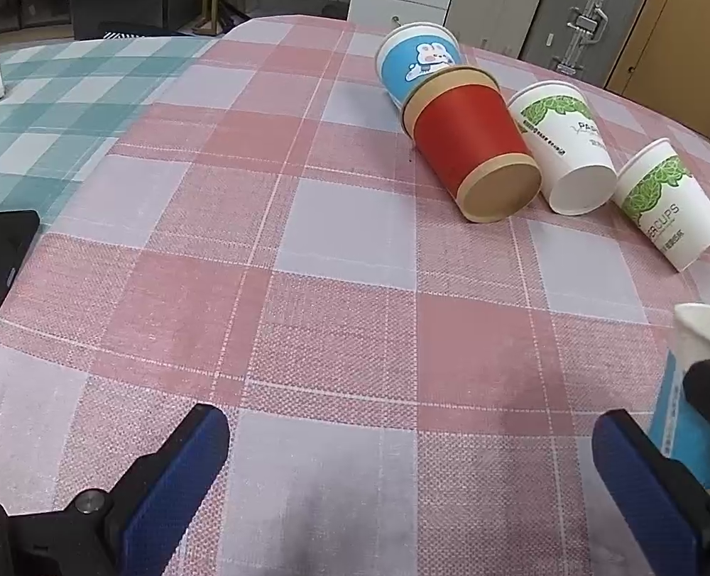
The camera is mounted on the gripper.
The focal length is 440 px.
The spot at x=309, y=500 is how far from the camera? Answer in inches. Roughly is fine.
6 inches
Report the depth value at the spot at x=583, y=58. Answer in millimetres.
1297 millimetres
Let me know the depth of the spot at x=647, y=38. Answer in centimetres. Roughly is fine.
157 centimetres
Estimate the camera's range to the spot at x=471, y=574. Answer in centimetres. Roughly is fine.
14 centimetres
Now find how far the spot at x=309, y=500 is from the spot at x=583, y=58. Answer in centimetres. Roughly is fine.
171 centimetres
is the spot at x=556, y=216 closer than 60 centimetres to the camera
yes
